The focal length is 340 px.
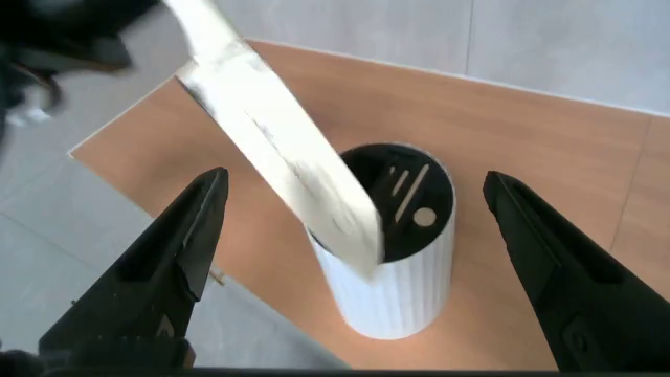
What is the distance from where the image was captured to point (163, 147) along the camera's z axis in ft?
2.782

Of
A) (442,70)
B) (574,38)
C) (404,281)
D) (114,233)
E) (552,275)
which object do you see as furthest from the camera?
(114,233)

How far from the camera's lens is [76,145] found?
899 millimetres

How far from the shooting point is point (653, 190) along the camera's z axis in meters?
0.480

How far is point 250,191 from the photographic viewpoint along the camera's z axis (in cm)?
66.9

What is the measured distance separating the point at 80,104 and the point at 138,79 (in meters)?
0.163

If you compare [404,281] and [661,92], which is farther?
[661,92]

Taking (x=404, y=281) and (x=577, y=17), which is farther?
(x=577, y=17)

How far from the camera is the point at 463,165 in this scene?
1.918 ft

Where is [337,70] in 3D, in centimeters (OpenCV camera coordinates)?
(1.5, -30.2, 87.9)

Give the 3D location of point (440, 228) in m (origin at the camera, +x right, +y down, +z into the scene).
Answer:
(0.094, 0.036, 0.293)

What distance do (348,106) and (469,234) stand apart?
406mm

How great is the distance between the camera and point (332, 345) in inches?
17.60

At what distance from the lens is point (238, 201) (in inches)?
25.91

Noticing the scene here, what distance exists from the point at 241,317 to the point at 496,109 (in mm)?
1237

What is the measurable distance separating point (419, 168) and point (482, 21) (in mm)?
443

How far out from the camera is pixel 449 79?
0.749 meters

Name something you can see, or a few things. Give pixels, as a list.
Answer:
- white knife (284, 156)
